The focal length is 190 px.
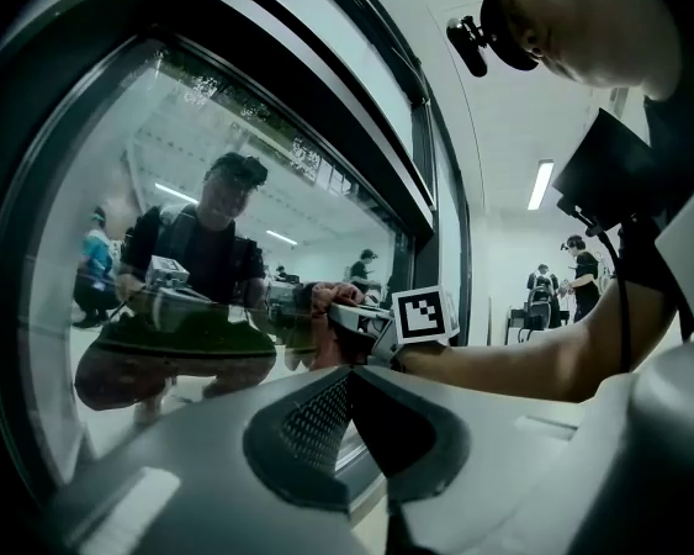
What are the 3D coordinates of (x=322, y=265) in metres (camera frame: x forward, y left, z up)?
(0.422, 0.057, 0.027)

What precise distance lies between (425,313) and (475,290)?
3125 mm

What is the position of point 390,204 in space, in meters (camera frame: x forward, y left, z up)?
(0.550, -0.134, 0.230)

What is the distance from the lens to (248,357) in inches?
11.44

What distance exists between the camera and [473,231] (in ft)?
9.28

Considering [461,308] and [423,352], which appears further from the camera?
[461,308]

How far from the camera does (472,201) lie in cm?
279.2

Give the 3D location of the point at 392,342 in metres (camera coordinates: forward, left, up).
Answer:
(0.229, -0.059, -0.084)

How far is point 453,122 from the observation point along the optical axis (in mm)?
1533

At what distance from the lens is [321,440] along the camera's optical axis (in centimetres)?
6.8

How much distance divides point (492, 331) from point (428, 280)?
2.76 m

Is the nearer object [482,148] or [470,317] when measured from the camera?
[482,148]

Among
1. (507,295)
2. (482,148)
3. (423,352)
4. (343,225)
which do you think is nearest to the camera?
(423,352)

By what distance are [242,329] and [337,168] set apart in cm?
40.8

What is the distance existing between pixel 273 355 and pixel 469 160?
118.05 inches

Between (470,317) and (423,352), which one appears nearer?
(423,352)

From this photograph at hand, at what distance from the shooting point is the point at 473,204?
9.358 feet

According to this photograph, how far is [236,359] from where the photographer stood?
274mm

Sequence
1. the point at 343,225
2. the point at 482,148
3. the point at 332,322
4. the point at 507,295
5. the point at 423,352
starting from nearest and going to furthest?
1. the point at 423,352
2. the point at 332,322
3. the point at 343,225
4. the point at 482,148
5. the point at 507,295

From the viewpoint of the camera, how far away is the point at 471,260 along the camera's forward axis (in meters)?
2.75

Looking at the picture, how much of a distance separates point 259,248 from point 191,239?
0.370 ft

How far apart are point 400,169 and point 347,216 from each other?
187 millimetres

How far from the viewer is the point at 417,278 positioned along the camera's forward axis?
68.4cm
